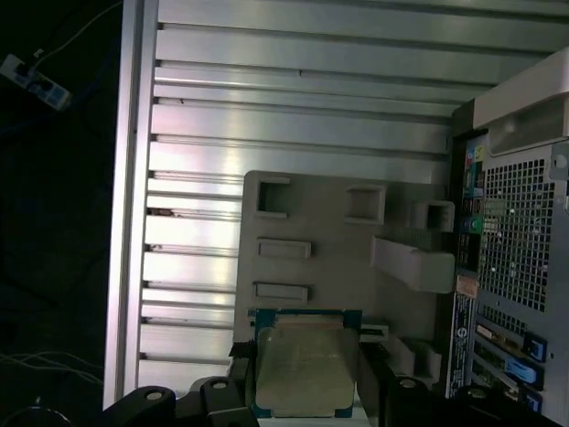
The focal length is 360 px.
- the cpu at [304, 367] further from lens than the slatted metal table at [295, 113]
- no
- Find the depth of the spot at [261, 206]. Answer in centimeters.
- It's about 36.4 cm away.
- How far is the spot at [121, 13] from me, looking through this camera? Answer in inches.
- That's 46.7 in.
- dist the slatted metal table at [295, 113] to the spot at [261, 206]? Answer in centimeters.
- About 10.8 cm apart.
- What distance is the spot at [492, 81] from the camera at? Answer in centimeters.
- 38.9 cm.
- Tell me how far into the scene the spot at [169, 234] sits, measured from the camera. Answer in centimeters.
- Close to 38.8 cm.
